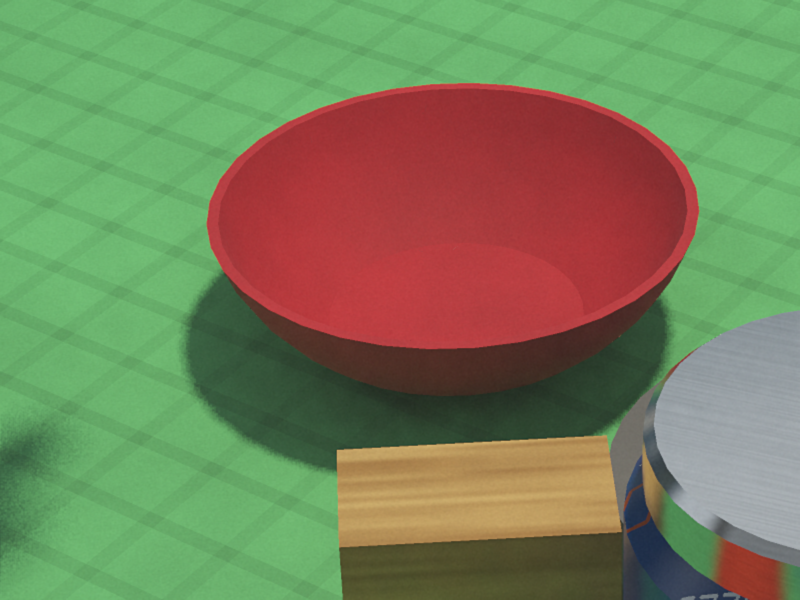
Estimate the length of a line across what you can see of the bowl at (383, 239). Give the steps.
Physical size ≈ 12.2 cm
Edges: (209, 239), (691, 239)
Size in pixels = 691 - 209 = 482 px
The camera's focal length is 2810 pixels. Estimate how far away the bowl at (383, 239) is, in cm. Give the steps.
Depth = focal length · physical size / size in pixels = 2810 · 12.2 / 482 = 71.1 cm
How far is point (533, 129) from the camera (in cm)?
76.8
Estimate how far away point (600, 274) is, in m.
0.744
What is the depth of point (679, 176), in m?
0.728
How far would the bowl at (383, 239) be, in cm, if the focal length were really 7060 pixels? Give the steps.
Depth = focal length · physical size / size in pixels = 7060 · 12.2 / 482 = 178.7 cm
